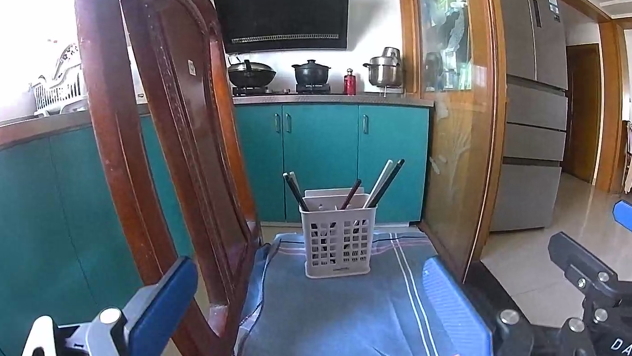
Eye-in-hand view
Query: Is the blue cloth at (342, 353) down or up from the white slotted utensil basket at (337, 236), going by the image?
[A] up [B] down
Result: B
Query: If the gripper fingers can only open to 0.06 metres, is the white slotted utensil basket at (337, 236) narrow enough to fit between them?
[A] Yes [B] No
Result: B
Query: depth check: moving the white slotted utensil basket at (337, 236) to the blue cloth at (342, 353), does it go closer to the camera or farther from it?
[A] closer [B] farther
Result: A
